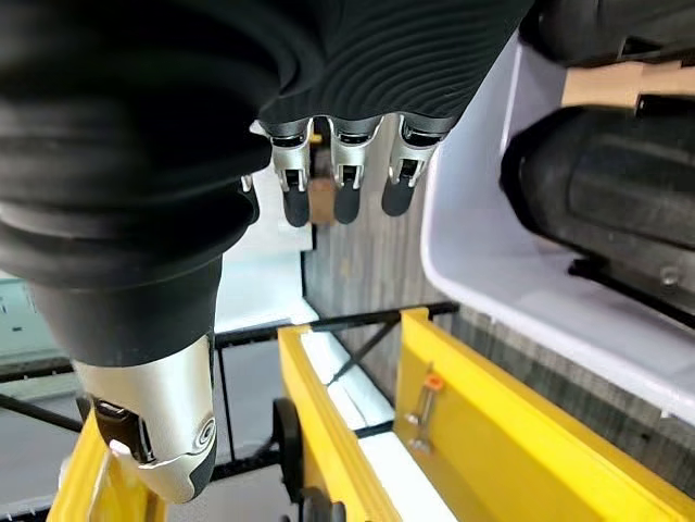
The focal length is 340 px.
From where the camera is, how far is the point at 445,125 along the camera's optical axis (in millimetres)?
105

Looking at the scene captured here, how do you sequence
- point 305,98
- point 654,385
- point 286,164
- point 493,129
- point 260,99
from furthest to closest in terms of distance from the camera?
point 493,129
point 654,385
point 286,164
point 305,98
point 260,99

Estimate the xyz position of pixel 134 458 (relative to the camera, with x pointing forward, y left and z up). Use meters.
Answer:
(0.081, 0.046, -0.042)

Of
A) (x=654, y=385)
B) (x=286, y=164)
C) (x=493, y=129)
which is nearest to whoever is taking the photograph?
(x=286, y=164)

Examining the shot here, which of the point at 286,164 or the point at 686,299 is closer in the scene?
the point at 286,164

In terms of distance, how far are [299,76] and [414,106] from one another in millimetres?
36

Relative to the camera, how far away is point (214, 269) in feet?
0.23

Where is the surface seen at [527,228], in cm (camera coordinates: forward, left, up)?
(35.8, -20.4, 5.1)

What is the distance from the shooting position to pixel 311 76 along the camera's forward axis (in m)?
0.07

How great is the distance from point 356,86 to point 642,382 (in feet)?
0.95

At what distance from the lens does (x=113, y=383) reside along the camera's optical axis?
0.07 meters

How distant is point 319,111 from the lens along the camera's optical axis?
0.09 metres

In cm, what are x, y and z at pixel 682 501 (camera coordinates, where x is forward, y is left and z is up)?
(42.3, -44.9, -28.6)

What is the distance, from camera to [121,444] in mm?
78

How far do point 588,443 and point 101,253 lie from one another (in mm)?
675

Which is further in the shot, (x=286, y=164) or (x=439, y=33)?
(x=286, y=164)

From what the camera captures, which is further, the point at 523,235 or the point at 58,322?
the point at 523,235

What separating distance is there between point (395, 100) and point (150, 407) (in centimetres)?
9.1

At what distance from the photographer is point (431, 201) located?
36.3 cm

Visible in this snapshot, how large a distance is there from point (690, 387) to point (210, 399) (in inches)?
11.85

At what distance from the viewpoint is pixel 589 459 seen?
0.51 m

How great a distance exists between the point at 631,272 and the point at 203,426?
33.4cm

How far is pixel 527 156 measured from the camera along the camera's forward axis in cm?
35.1
